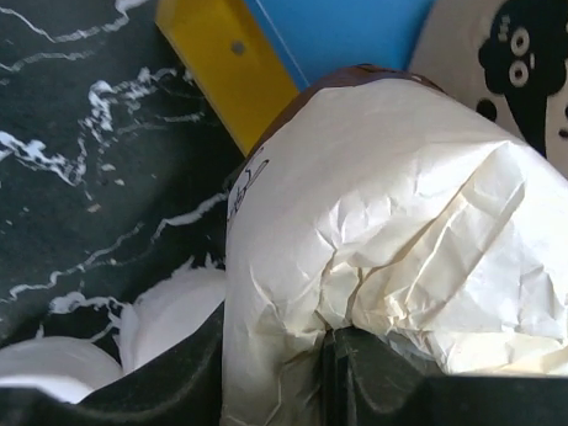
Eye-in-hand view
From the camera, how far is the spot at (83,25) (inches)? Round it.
about 13in

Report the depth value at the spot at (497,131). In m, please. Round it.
about 0.10m

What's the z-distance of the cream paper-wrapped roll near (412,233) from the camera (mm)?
about 96mm

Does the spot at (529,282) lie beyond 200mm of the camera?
nope

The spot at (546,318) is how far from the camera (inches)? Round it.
about 4in

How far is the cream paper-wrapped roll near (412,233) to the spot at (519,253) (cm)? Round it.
about 2cm

